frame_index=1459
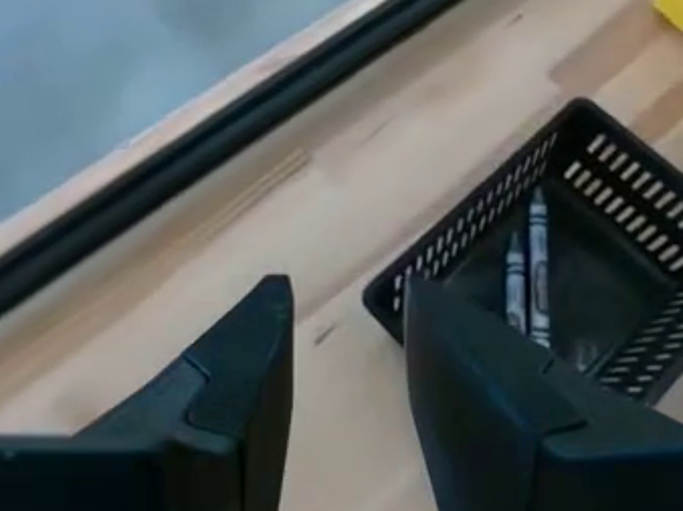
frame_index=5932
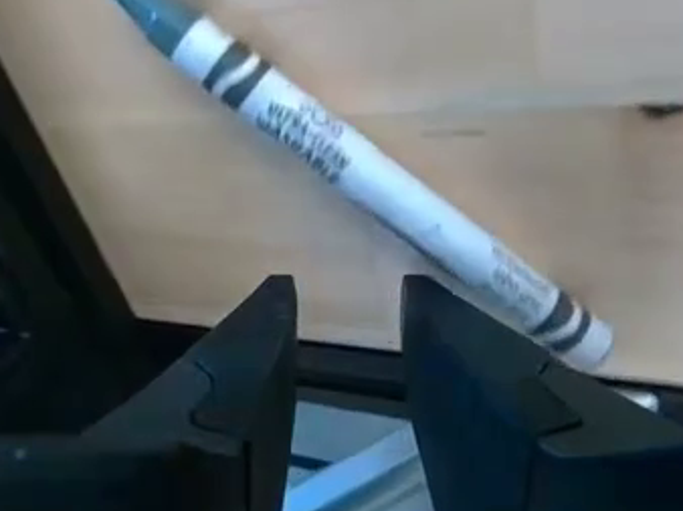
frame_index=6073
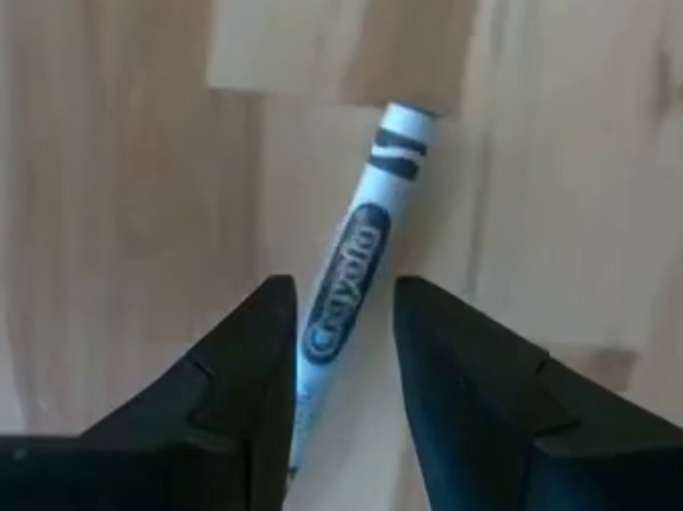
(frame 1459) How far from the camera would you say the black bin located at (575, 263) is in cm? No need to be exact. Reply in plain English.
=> About 34 cm.
